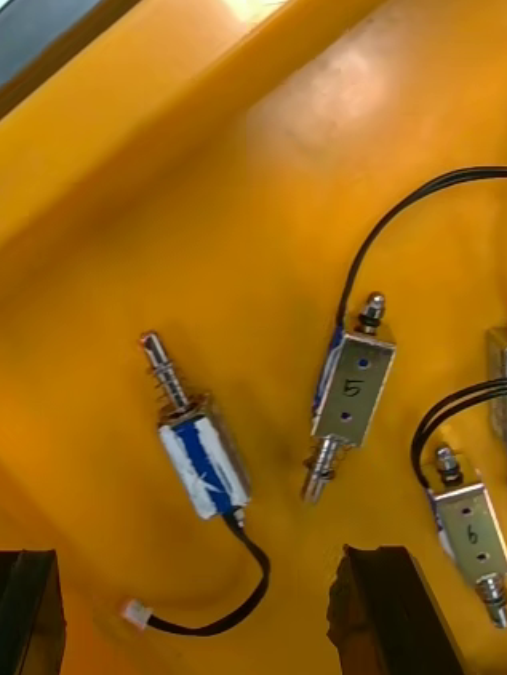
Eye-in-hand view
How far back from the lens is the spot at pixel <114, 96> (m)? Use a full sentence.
The camera sees the spot at pixel <114, 96> at a depth of 0.094 m.
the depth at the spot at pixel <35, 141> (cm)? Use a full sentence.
From where the picture was taken, the spot at pixel <35, 141> is about 9.6 cm away.
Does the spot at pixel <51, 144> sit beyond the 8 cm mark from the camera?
yes
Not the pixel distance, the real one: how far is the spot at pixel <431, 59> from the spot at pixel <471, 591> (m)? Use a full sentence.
Going straight from the spot at pixel <431, 59> to the spot at pixel <471, 591> covers 0.152 m.
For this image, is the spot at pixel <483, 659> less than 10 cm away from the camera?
no
